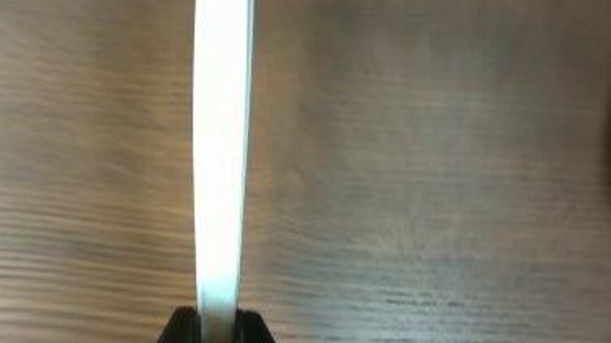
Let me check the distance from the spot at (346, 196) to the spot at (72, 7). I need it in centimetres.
~7.4 cm
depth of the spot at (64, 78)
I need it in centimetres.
~10.4 cm
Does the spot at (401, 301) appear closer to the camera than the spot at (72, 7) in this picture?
no
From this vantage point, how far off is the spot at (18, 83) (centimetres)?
~10.2 cm
